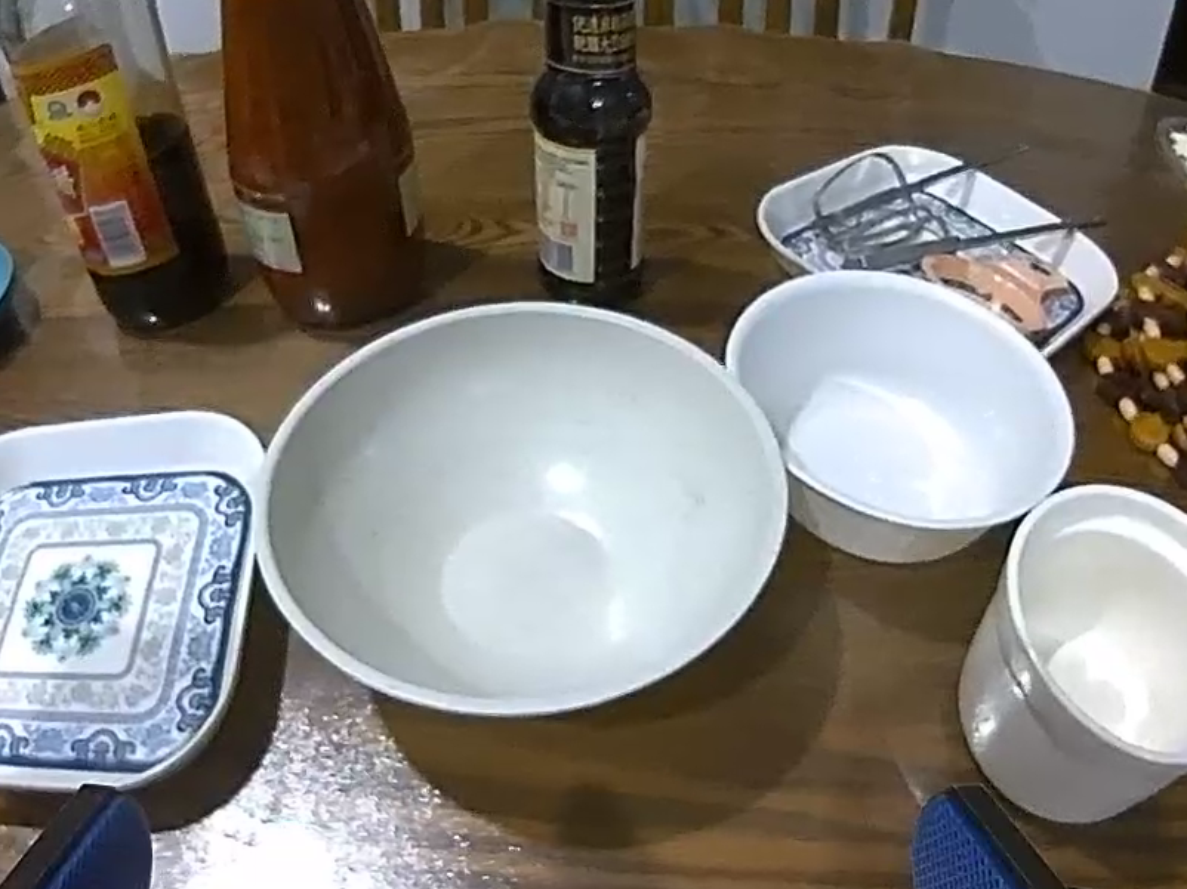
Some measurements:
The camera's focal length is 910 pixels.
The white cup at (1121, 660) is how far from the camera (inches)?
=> 9.5 inches
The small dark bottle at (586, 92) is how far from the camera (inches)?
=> 11.7 inches
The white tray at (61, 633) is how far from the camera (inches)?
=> 11.1 inches
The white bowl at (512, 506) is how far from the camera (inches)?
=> 11.8 inches
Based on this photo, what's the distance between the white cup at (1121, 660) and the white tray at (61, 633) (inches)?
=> 13.7 inches
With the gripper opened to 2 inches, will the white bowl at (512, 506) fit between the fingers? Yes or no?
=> No
